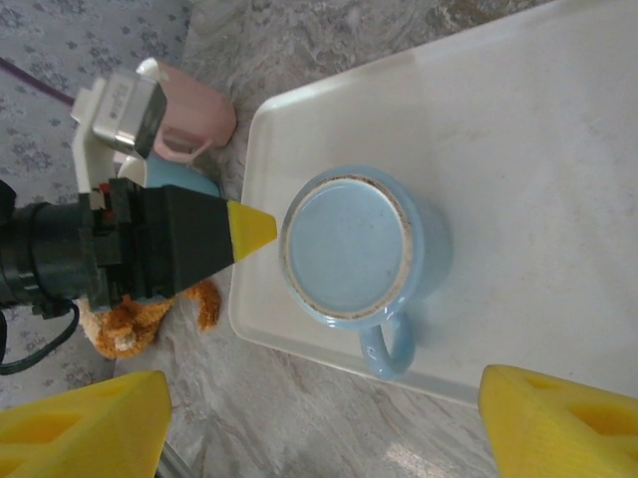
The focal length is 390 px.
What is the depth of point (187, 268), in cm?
20.9
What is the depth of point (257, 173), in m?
0.452
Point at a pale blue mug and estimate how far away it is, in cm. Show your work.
Position in the image: (355, 236)
Edges: (317, 319), (421, 206)
Size in the image = sqrt((421 - 317)**2 + (319 - 206)**2) = 154 px
Physical size ~ 9.3 cm
Depth = focal length * physical size / size in the image = 390 * 9.3 / 154 = 23.6 cm
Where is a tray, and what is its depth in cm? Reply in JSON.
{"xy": [503, 119], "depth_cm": 27.5}
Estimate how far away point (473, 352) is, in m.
0.268
